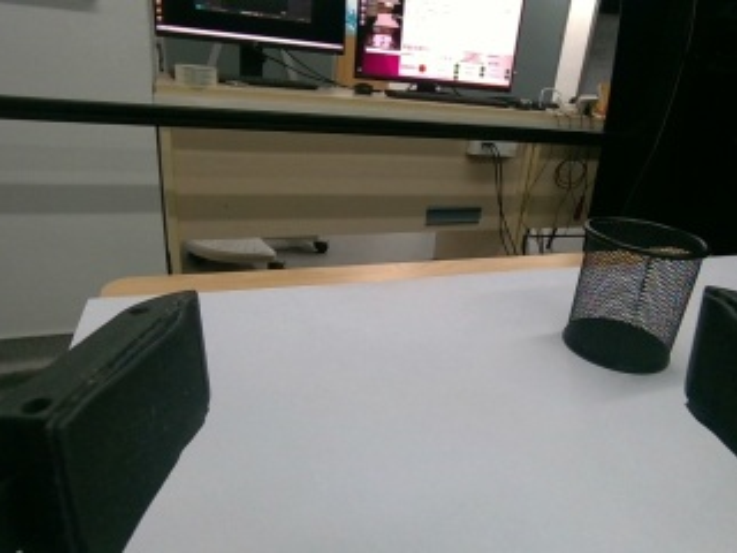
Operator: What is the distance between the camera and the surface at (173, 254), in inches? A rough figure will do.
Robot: 57 in
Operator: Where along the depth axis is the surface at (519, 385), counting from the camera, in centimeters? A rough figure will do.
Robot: 34 cm
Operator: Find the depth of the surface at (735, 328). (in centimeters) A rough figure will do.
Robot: 8 cm
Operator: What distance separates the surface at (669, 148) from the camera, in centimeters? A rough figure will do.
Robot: 143 cm
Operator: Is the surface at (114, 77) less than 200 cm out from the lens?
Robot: Yes
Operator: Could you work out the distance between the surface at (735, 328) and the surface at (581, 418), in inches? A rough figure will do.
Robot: 10 in
